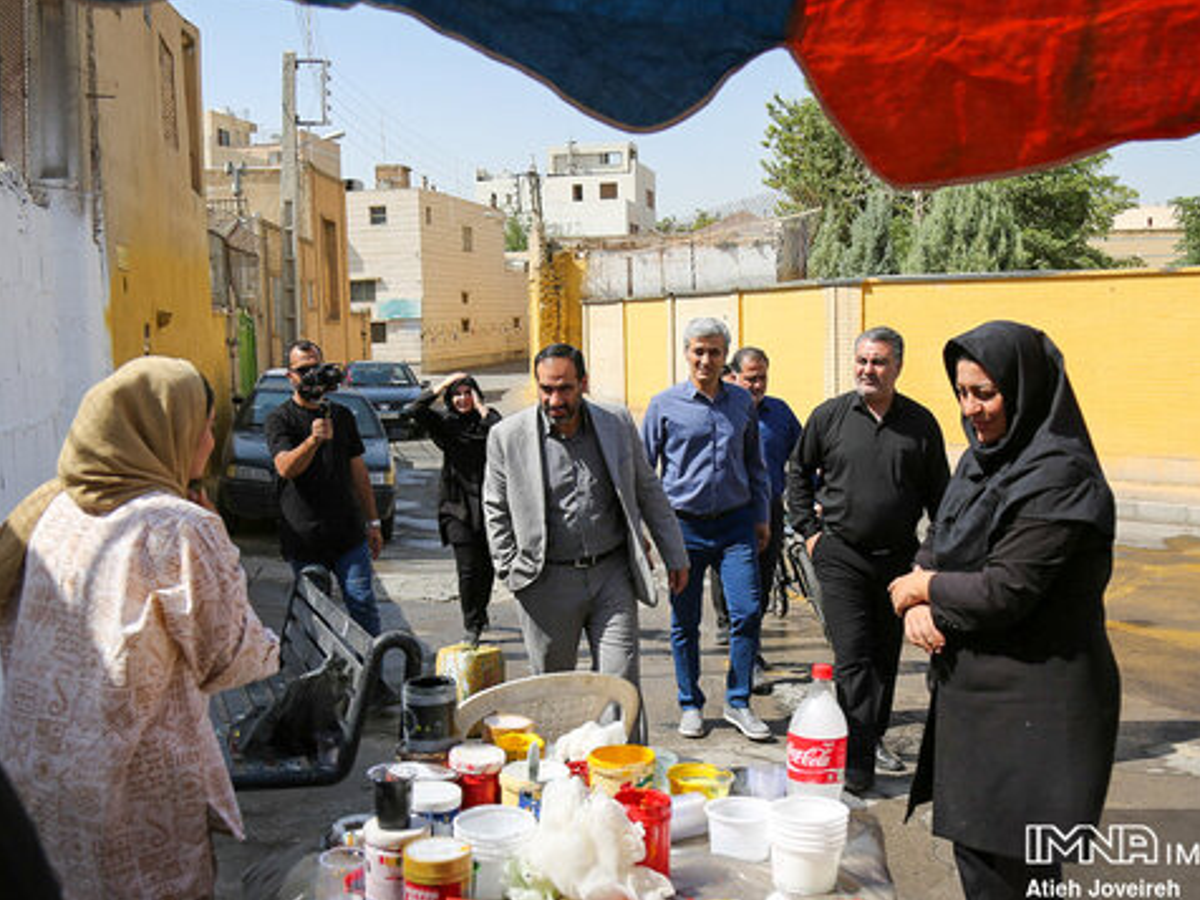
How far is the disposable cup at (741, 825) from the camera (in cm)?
252.1
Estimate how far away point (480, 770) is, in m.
2.684
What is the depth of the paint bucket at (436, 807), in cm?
250.2
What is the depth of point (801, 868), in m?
2.361
